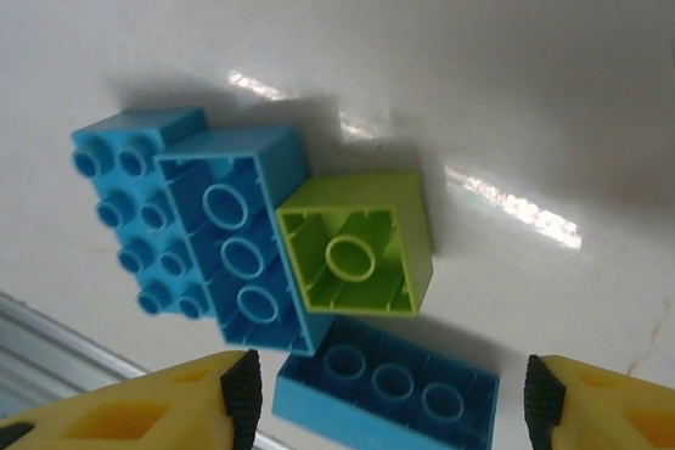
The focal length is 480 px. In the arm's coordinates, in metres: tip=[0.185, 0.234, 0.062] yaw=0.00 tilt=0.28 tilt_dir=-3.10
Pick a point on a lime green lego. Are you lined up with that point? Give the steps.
Lime green lego: at (355, 231)
Spot straight below the gripper: (427, 282)
Offset right in the image ≈ -0.018 m
Offset up in the image ≈ 0.013 m
Image right, in the arm's axes = (cos(yaw), sin(yaw)) = (cos(0.00), sin(0.00)) = (1.000, 0.000)
Image up, in the arm's axes = (-sin(yaw), cos(yaw)) = (0.000, 1.000)
Move = offset right * image right + offset up * image up = -0.018 * (1.000, 0.000) + 0.013 * (0.000, 1.000) = (-0.018, 0.013) m
New position = tip + move = (0.185, 0.234) + (-0.018, 0.013) = (0.167, 0.247) m
Distance to move = sqrt((-0.018)^2 + 0.013^2) = 0.022 m
Lined up (within 0.02 m)? 0.022 >= 0.02, so no
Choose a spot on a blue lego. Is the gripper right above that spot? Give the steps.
Blue lego: at (411, 408)
Spot straight below the gripper: (427, 282)
Offset right in the image ≈ -0.002 m
Offset up in the image ≈ -0.044 m
Image right, in the arm's axes = (cos(yaw), sin(yaw)) = (cos(0.00), sin(0.00)) = (1.000, 0.000)
Image up, in the arm's axes = (-sin(yaw), cos(yaw)) = (0.000, 1.000)
Move = offset right * image right + offset up * image up = -0.002 * (1.000, 0.000) + (-0.044) * (0.000, 1.000) = (-0.002, -0.044) m
New position = tip + move = (0.185, 0.234) + (-0.002, -0.044) = (0.183, 0.190) m
Distance to move = sqrt((-0.002)^2 + (-0.044)^2) = 0.044 m
Lined up (within 0.02 m)? 0.044 >= 0.02, so no
